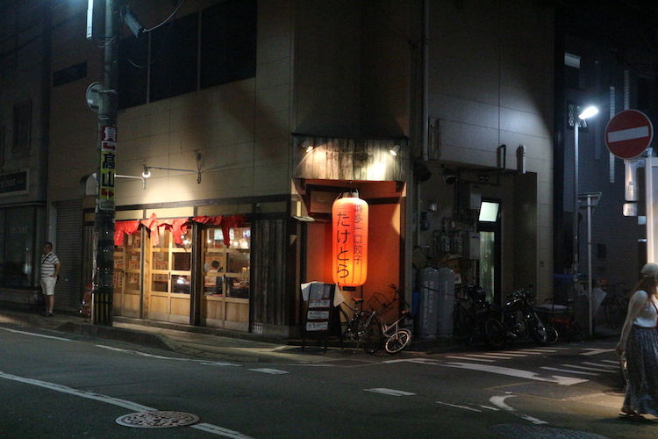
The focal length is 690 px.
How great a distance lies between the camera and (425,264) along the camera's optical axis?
16.8 m

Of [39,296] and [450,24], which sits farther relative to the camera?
[39,296]

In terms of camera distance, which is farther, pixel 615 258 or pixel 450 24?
pixel 615 258

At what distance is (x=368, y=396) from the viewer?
30.4 feet

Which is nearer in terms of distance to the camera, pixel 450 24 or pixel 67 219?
pixel 450 24

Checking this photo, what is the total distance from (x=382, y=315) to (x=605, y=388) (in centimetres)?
562

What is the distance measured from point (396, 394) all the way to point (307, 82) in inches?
338

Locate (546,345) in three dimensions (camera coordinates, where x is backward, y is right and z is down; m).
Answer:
(-17.38, 5.45, 3.16)

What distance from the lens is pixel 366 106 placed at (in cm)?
1677

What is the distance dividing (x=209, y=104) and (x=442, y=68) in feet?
19.6

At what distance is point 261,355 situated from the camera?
13781 millimetres

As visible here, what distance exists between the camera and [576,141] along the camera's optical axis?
18.9 m

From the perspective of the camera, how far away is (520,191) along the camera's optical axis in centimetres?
1955

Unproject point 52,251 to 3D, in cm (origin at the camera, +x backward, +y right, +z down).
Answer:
(-2208, -883, 102)

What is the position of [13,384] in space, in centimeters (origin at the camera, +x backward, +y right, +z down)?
(-901, -411, 214)

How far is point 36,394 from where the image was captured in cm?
833

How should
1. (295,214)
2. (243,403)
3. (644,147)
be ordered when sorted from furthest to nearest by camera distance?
(295,214) → (644,147) → (243,403)

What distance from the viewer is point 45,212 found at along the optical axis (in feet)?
77.9

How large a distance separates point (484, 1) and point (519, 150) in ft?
13.1

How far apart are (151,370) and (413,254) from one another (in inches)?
312

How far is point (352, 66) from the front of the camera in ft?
54.9

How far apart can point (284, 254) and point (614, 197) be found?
40.9ft

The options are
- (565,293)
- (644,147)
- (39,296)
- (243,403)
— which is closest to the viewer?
(243,403)
